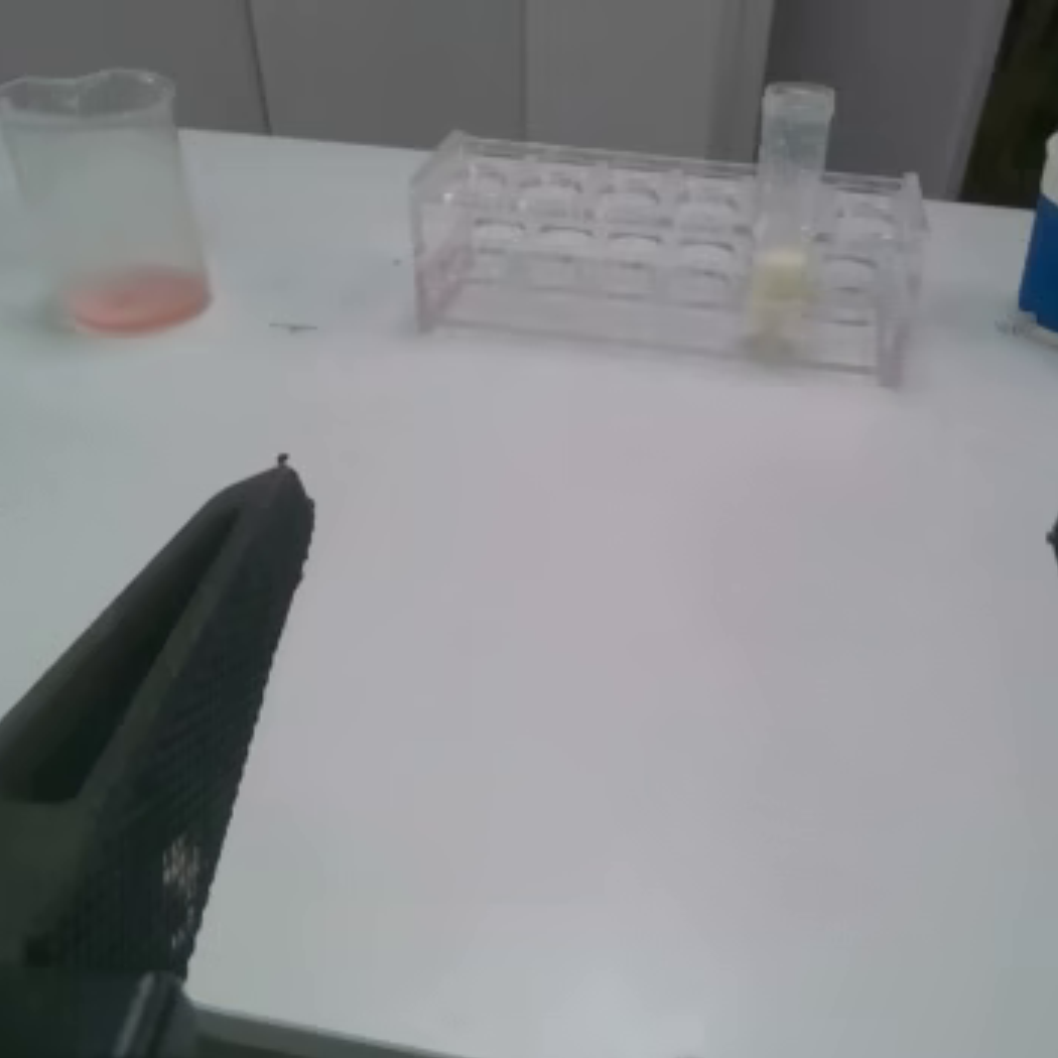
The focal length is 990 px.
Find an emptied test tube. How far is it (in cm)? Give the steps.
Location: (799, 104)
Opposite edges: (776, 349), (800, 84)
Size in the image = sqrt((800 - 776)^2 + (349 - 84)^2) = 266 px
True size ≈ 11.7 cm
Distance = focal length * true size / size in the image = 990 * 11.7 / 266 = 43.5 cm
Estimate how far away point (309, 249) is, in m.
0.559
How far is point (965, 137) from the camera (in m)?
1.153
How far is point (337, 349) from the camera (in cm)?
47.8
